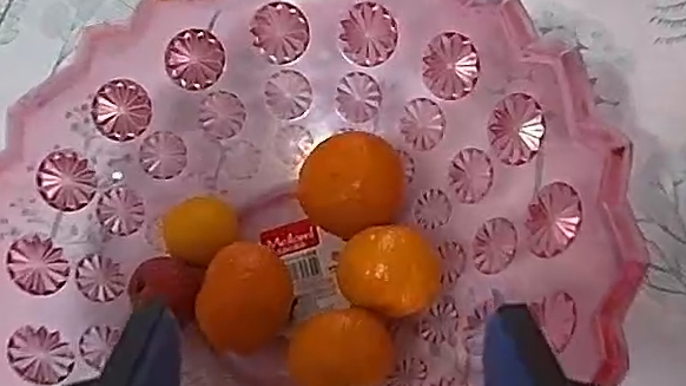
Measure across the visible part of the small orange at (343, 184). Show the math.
Real span ≈ 4.6 cm
Edges: (300, 202), (401, 162)
Span in the image = √((401 - 300)² + (202 - 162)²) = 109 px
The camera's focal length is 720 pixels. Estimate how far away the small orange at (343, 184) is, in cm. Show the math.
Distance = focal length · real span / span in the image = 720 · 4.6 / 109 = 30.4 cm
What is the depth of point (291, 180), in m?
0.343
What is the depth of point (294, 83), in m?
0.345
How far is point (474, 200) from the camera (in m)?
0.300
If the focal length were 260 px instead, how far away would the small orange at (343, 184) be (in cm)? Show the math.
Distance = focal length · real span / span in the image = 260 · 4.6 / 109 = 11.0 cm
